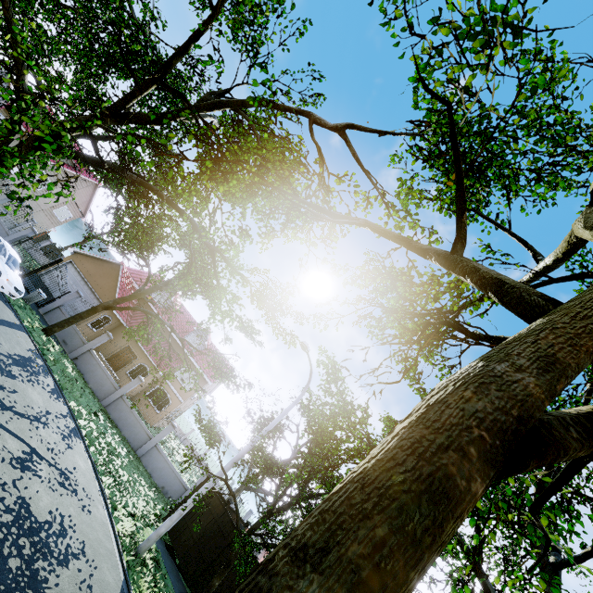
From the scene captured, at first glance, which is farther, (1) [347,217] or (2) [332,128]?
(2) [332,128]

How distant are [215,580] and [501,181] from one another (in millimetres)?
13742

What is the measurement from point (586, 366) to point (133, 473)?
18345mm

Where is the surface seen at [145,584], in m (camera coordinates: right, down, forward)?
(-4.51, 8.62, 8.88)

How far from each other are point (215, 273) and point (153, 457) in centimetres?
1348

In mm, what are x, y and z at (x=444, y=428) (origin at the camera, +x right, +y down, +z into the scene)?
(695, 621, 1394)

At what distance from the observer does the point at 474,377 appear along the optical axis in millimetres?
1609

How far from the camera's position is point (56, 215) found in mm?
32938

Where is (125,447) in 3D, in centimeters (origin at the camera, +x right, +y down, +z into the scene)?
(-931, 825, 1614)

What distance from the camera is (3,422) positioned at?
803 cm

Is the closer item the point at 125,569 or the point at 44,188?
the point at 125,569

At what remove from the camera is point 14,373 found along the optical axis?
10.5 m

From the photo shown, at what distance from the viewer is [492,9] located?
10.4 feet

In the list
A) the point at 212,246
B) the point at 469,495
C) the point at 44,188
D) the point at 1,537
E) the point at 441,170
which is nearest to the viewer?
the point at 469,495

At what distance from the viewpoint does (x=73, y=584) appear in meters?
6.48

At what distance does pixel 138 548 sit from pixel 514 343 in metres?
12.8

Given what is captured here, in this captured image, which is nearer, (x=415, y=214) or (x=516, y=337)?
(x=516, y=337)

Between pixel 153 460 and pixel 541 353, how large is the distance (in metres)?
21.0

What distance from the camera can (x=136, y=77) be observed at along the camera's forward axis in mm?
9812

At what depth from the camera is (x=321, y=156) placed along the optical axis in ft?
27.0

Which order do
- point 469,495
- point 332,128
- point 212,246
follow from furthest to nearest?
point 212,246, point 332,128, point 469,495

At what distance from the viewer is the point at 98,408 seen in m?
16.8

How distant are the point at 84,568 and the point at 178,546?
6.72m
